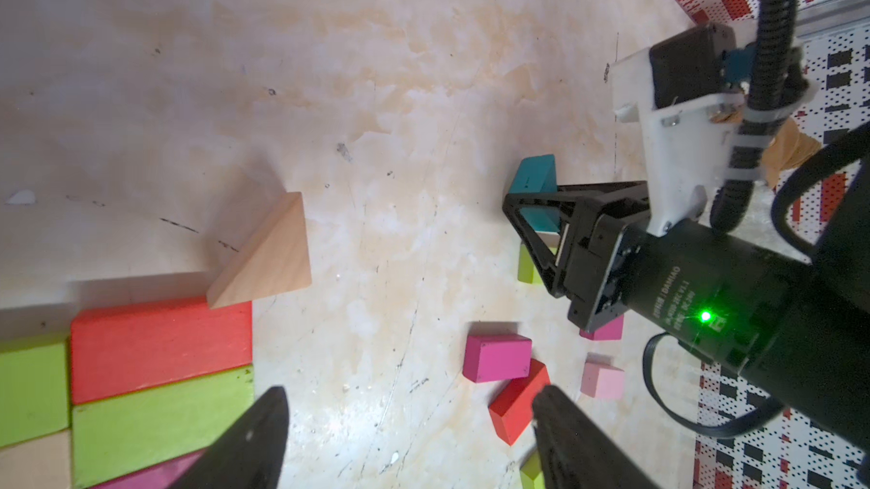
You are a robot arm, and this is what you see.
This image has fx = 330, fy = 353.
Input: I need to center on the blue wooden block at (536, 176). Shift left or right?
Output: right
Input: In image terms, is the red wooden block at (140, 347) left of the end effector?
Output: yes
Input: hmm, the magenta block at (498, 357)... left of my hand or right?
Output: right
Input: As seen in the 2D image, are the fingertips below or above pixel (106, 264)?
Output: below
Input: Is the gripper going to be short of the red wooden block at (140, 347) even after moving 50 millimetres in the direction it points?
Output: no
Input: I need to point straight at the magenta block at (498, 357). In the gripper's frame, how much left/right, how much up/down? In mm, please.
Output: right: 65 millimetres and down: 108 millimetres
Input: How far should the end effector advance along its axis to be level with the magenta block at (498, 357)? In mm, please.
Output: 112 millimetres
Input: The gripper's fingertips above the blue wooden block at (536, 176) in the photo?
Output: no
